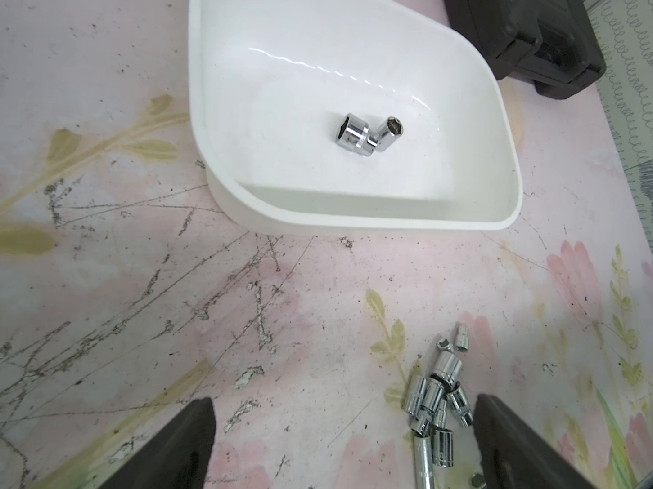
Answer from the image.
<question>How far is the surface at (415, 37) located from the surface at (27, 104) (inches)? A rough figure will do. Use a full sentence.</question>
<answer>The direct distance between the surface at (415, 37) and the surface at (27, 104) works out to 11 in.</answer>
<question>From the camera, how far is the surface at (415, 37) (inches)? A rough figure will do. Use a full sentence.</question>
<answer>Measured from the camera, the surface at (415, 37) is 10 in away.</answer>
<question>Say the depth of the surface at (252, 115). Measure in inches. A rough figure will do. Use a full sentence.</question>
<answer>The surface at (252, 115) appears at a camera distance of 9 in.</answer>
<question>Is it more than 27 in from the camera to the surface at (497, 36)?</question>
<answer>No</answer>
<question>Depth of the surface at (140, 295) from the viewer (inches)? A rough figure will do. Use a full sentence.</question>
<answer>The distance between the lens and the surface at (140, 295) is 7 in.</answer>
<question>Which is further off, the surface at (436, 409) or the surface at (612, 296)? Use a full sentence.</question>
<answer>Between the surface at (612, 296) and the surface at (436, 409), the one that lies farther from the camera is the surface at (612, 296).</answer>
<question>What distance separates the surface at (27, 104) from the camera (inches)? A rough figure will do. Tell me briefly.</question>
<answer>The surface at (27, 104) sits 7 in from the camera.</answer>
